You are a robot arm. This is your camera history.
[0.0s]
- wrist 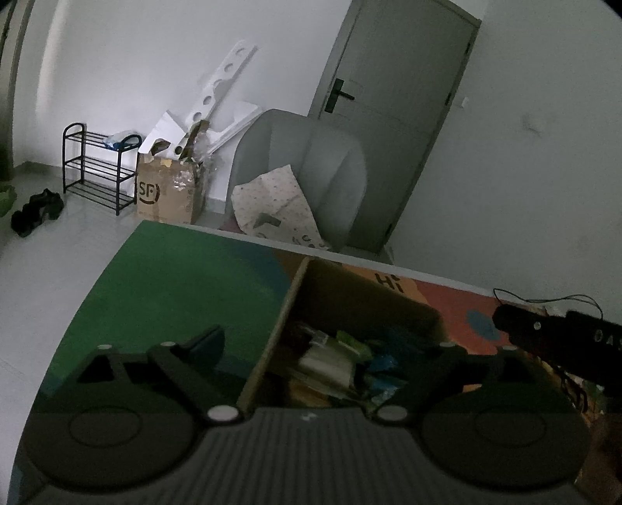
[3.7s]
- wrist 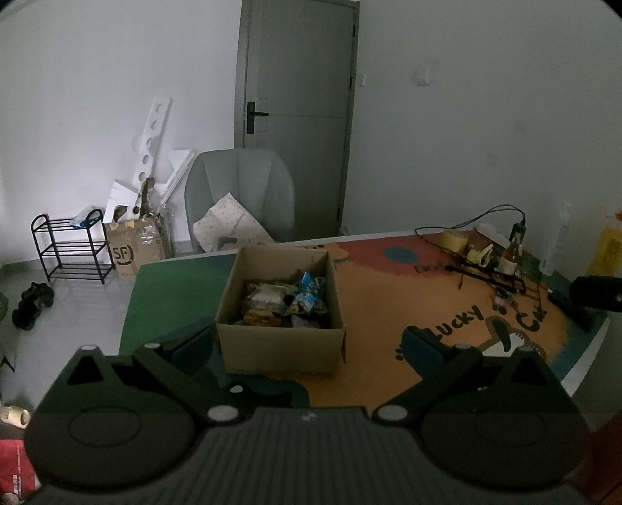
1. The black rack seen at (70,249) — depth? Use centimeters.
171.0
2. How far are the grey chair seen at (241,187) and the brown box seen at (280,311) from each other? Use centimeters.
91.4
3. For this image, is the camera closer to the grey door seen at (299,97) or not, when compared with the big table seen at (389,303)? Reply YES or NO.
NO.
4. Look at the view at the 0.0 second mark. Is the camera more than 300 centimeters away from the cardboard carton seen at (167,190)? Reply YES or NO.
NO.
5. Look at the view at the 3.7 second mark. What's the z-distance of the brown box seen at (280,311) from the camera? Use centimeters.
42.2
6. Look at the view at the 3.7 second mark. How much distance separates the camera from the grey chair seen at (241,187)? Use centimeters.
120.9
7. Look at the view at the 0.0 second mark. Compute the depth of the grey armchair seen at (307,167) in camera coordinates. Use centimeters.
100.4
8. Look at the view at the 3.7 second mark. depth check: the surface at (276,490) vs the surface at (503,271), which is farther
surface at (503,271)
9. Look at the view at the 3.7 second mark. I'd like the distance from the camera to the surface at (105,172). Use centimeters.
159.3
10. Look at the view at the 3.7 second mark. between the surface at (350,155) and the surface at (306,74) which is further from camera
surface at (350,155)
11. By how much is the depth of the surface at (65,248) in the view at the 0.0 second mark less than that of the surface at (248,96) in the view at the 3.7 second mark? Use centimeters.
56.6
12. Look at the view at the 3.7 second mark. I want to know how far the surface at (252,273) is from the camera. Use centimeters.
50.8
